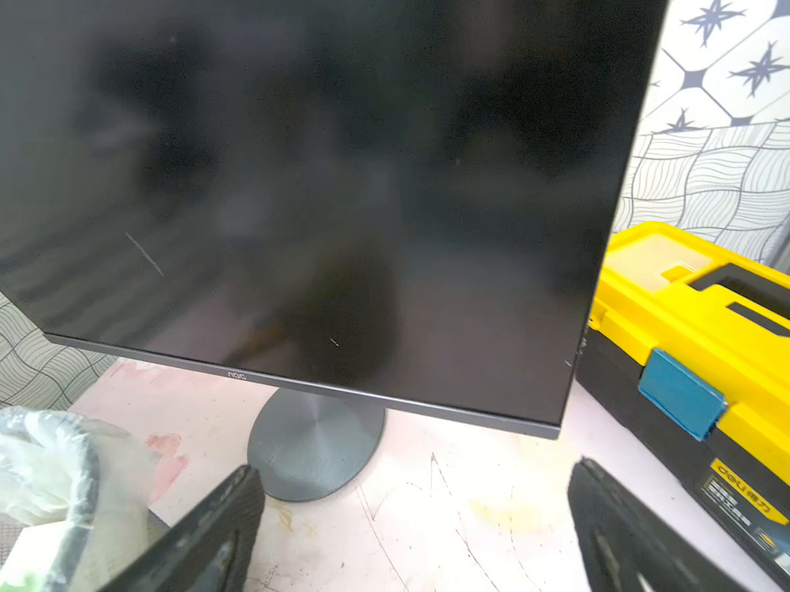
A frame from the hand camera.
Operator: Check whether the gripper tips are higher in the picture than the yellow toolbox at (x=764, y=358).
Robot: no
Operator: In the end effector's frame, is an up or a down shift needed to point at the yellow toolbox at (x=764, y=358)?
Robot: down
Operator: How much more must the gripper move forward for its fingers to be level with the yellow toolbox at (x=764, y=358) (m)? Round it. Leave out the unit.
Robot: 0.16
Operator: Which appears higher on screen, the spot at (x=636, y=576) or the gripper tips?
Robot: the gripper tips
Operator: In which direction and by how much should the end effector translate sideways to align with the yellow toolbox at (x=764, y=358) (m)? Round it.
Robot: right by 0.28
